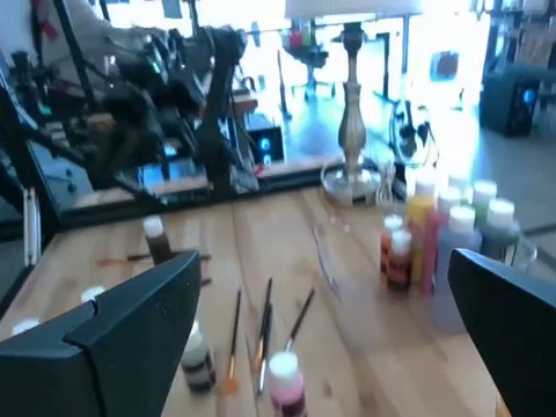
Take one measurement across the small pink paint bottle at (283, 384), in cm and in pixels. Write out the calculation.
Actual size ≈ 3.2 cm
Opposite edges: (269, 386), (303, 383)
Size in pixels = √((303 - 269)² + (386 - 383)²) = 34 px
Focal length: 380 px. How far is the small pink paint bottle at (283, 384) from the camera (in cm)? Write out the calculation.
Depth = focal length · actual size / size in pixels = 380 · 3.2 / 34 = 35.8 cm
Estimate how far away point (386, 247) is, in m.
0.546
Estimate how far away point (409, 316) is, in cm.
51.4
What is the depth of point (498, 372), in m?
0.087
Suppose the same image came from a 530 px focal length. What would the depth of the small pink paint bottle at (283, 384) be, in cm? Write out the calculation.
Depth = focal length · actual size / size in pixels = 530 · 3.2 / 34 = 49.9 cm
